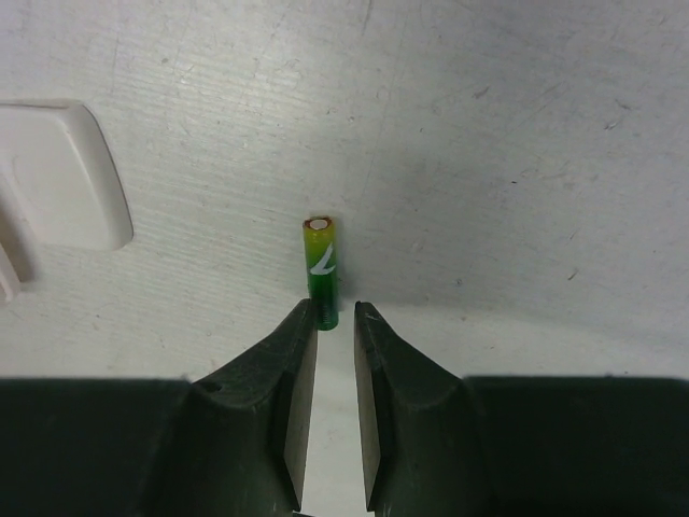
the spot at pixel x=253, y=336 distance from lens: 17.4 centimeters
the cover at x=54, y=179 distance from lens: 13.5 centimeters
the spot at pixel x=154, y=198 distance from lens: 14.0 centimeters
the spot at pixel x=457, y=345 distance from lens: 16.7 centimeters
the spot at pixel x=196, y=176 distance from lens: 13.4 centimeters
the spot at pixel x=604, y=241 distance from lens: 13.4 centimeters
